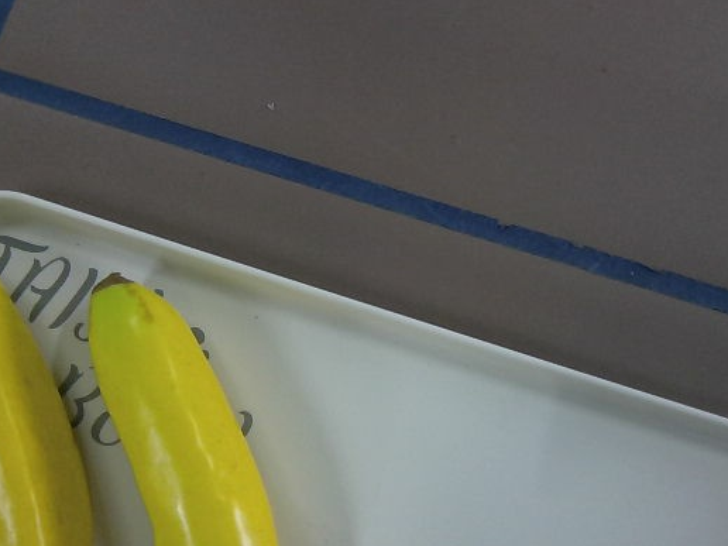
[request] Need depth of the spot at [662, 378] from the camera.
[reply] Estimated at 265 mm.
[request] How much distance separates the camera from the spot at [724, 57]?
[reply] It's roughly 283 mm from the lens.
[request] What's the z-distance of the spot at [724, 363] from the camera?
[reply] About 265 mm.
[request] The spot at [653, 332] — depth?
[reply] 267 mm from the camera.
[request] please estimate depth for the spot at [392, 352]
[reply] Estimated at 266 mm.
